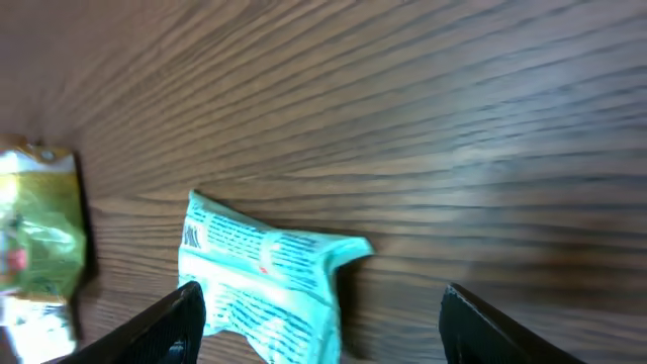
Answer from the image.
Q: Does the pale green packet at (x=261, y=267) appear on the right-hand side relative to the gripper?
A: No.
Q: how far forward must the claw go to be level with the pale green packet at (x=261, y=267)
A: 1.9 inches.
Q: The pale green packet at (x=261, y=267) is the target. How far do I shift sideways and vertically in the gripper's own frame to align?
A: 1.1 inches to the left, then 1.1 inches down.
